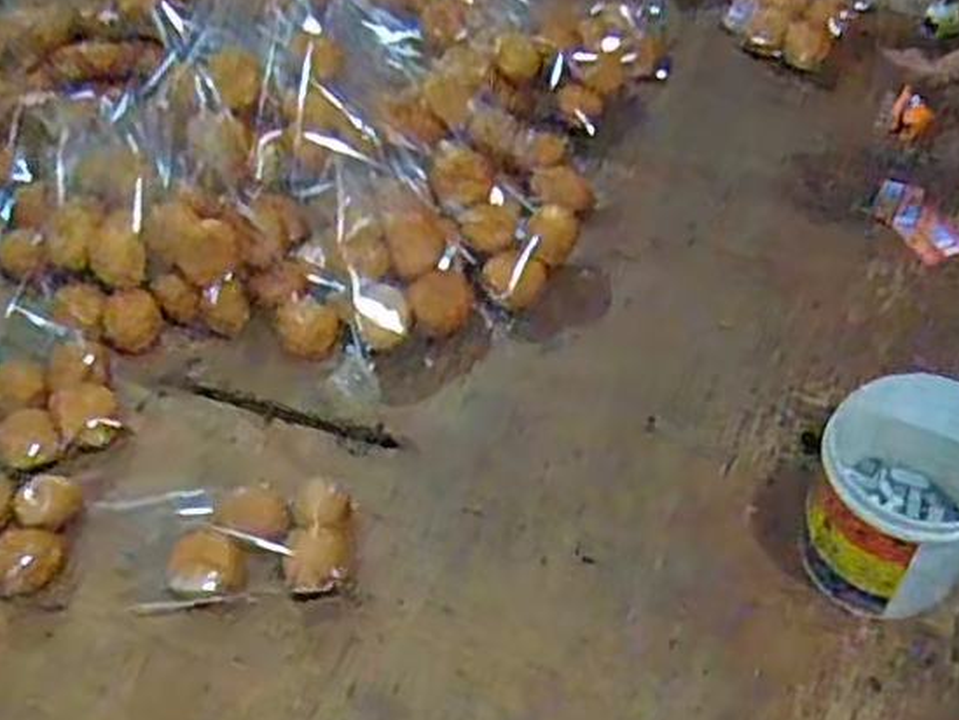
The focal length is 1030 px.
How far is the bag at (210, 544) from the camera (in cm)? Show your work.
Edges: (97, 510), (342, 490)
Actual size ≈ 17.3 cm
Size in pixels = √((342 − 97)² + (510 − 490)²) = 246 px
Depth = focal length × actual size ÷ size in pixels = 1030 × 17.3 ÷ 246 = 72.4 cm
